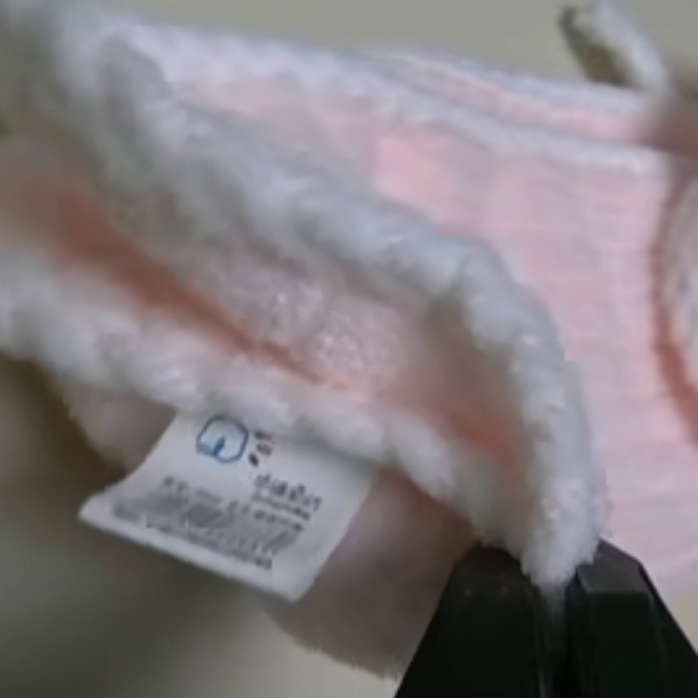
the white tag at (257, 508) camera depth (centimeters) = 11.9
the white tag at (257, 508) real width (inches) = 0.7
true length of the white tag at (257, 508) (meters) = 0.024
